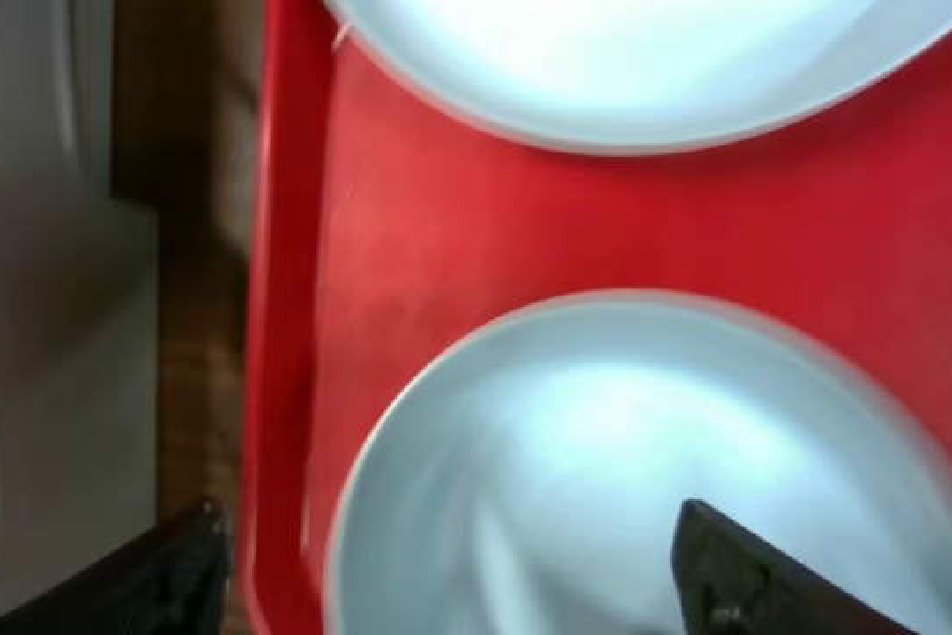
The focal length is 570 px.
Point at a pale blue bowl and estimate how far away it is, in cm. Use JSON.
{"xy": [633, 461], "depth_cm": 15.2}
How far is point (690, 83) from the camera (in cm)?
14.5
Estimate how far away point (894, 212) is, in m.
0.140
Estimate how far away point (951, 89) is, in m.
0.136
